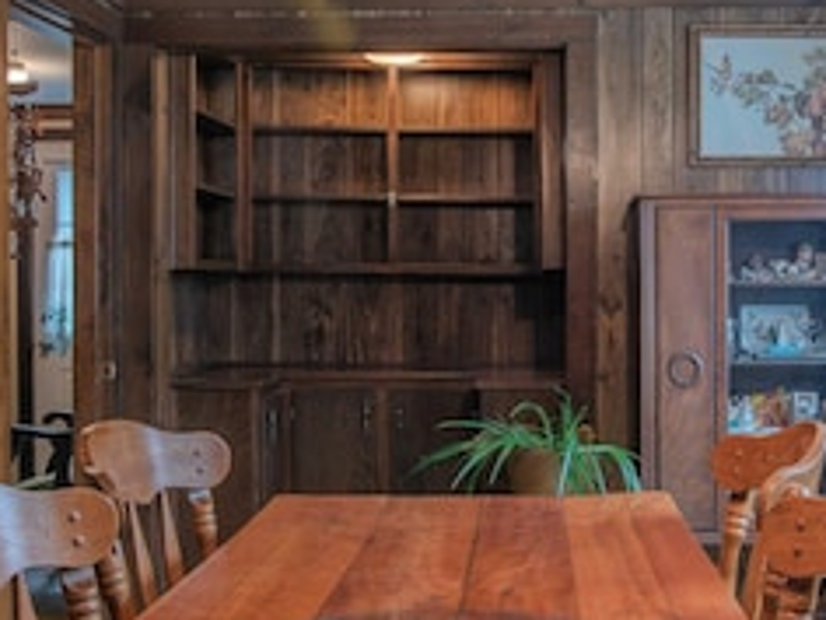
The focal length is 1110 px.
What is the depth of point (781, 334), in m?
3.809
